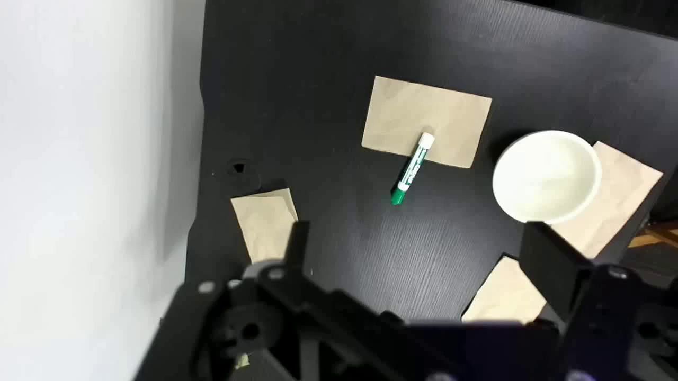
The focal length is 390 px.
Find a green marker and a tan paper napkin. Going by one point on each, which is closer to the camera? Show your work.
Green marker: pixel (427, 138), depth ≈ 55.8 cm
Tan paper napkin: pixel (265, 209), depth ≈ 64.8 cm
Compare the depths: 55.8 < 64.8
Answer: green marker
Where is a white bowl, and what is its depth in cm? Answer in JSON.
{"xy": [547, 170], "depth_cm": 55.8}
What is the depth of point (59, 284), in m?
0.543
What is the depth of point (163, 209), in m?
0.758
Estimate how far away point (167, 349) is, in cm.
8.5
